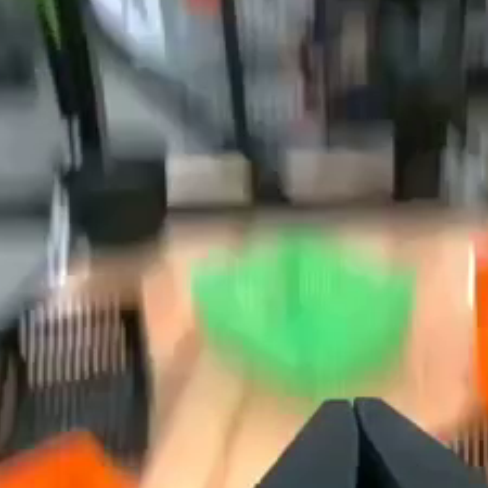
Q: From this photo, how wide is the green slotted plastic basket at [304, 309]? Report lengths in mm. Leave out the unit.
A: 166
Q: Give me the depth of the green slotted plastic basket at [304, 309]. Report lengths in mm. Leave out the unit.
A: 581
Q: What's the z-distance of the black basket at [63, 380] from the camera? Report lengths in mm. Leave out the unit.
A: 515
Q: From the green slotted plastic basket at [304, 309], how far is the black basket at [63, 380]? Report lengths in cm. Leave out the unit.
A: 19.7
